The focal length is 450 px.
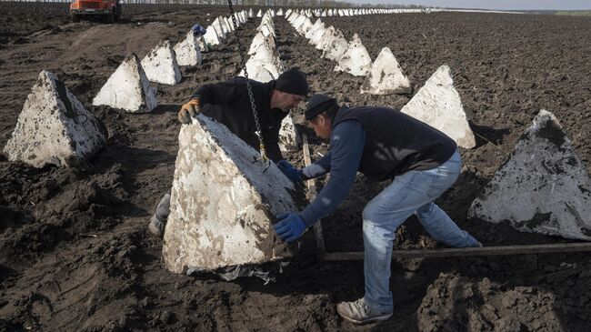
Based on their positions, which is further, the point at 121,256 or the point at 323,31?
the point at 323,31

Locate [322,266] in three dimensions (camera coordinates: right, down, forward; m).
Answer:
(0.22, 0.83, 3.77)

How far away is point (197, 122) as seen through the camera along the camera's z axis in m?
3.26

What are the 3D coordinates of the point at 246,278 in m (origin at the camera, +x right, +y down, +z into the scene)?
(-0.38, 0.88, 3.52)

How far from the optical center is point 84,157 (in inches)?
212

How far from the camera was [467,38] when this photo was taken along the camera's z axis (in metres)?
20.4

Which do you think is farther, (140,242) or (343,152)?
(140,242)

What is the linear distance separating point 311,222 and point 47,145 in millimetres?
3892

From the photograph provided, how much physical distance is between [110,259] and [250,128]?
1.76m

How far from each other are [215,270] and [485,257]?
2257mm

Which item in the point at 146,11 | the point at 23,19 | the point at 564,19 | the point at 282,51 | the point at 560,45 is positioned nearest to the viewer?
the point at 282,51

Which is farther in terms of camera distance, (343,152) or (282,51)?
(282,51)

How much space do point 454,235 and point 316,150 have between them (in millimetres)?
2834

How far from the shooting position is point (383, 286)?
3.13 metres

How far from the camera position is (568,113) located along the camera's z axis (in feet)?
24.4

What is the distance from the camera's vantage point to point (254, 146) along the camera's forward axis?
4832 mm

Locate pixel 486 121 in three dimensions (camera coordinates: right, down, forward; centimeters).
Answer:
(304, -71, 718)

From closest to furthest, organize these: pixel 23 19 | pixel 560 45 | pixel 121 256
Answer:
pixel 121 256
pixel 560 45
pixel 23 19

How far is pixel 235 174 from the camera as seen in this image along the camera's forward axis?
3.13 meters

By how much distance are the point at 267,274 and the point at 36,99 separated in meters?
3.90

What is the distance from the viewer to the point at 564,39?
20844 mm

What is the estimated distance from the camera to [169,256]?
3.51 metres

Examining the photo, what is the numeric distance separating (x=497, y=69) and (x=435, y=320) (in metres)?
9.74
